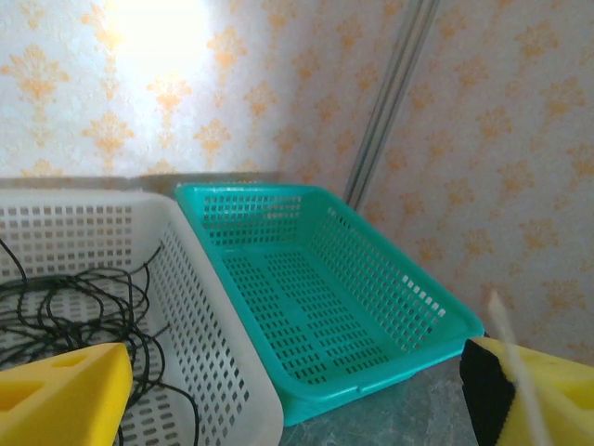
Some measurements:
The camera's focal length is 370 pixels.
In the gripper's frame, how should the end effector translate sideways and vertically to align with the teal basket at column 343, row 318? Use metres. The alignment correction needed for the teal basket at column 343, row 318 in gripper coordinates is 0.065 m to the right and 0.266 m down.
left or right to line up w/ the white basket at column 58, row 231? Left!
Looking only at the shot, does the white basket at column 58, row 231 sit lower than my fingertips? No.
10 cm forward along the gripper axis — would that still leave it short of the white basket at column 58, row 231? yes
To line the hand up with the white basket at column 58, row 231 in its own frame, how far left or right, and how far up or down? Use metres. The sideways and vertical offset from the gripper's axis to the white basket at column 58, row 231 is 0.272 m to the left and 0.116 m down.
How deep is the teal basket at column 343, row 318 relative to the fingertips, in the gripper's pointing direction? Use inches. About 13.0 in, forward only.
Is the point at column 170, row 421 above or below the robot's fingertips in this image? In the image, the point at column 170, row 421 is below the robot's fingertips.
